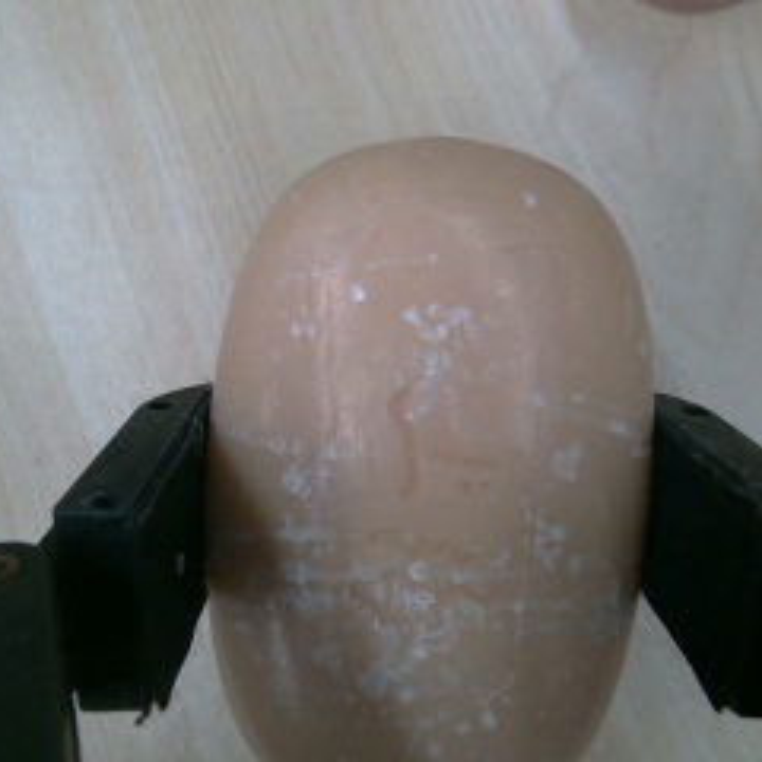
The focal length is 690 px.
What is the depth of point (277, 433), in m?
0.07
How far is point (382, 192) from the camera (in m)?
0.07
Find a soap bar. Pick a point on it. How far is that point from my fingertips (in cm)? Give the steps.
Where the fingertips would meet: at (402, 433), depth: about 11.2 cm
Soap bar: at (436, 379), depth: about 6.7 cm
Ahead = object depth - fingertip depth = 6.7 - 11.2 = -4.5 cm
Right of the fingertips: about 0.0 cm
Down from the fingertips: about -0.9 cm
Total distance = sqrt(ahead^2 + right^2 + down^2) = sqrt((-4.5)^2 + 0.0^2 + (-0.9)^2) = 4.6 cm
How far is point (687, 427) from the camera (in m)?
0.08
